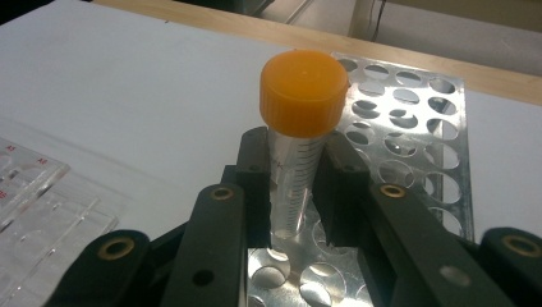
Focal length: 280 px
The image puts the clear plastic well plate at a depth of 0.179 metres.
